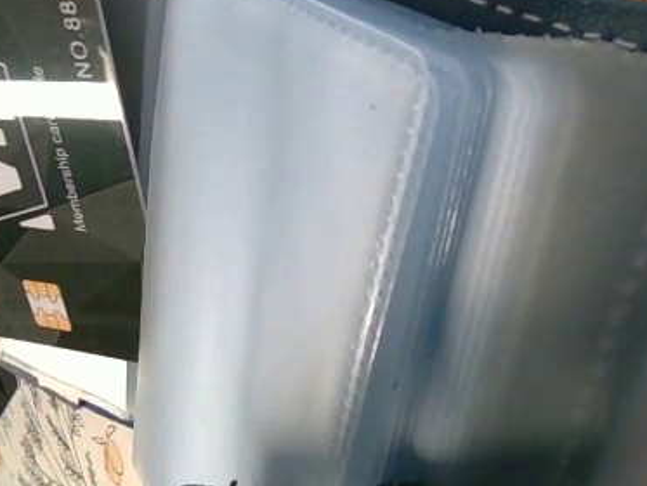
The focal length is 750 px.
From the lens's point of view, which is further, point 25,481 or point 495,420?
point 25,481

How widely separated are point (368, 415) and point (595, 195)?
3.3cm

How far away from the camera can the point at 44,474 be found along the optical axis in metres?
0.242

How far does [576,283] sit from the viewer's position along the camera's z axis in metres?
0.069

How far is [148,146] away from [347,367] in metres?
0.057

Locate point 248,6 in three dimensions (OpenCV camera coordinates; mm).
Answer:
(-9, -27, 87)

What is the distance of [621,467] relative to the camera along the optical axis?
7.6 cm

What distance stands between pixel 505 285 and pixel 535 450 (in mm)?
20

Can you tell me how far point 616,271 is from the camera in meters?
0.068

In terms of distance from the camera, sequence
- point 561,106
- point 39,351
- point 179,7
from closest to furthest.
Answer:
point 561,106, point 179,7, point 39,351

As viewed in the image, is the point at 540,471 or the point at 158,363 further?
the point at 158,363

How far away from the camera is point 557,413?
7.5cm

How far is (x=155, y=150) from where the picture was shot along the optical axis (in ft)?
0.377

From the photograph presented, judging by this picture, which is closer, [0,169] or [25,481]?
[0,169]

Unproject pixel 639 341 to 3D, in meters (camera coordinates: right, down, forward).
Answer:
(0.029, 0.009, 0.070)

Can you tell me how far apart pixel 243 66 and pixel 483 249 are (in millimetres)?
38

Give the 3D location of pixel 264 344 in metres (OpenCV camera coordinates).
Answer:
(-0.008, 0.013, 0.093)

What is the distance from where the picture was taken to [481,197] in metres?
0.067

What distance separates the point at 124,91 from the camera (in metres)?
0.119

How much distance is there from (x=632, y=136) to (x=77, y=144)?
88mm

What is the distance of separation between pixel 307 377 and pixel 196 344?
0.030m

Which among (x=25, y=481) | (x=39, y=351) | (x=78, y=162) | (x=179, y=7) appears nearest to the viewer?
(x=179, y=7)

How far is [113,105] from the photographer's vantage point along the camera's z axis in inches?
4.53
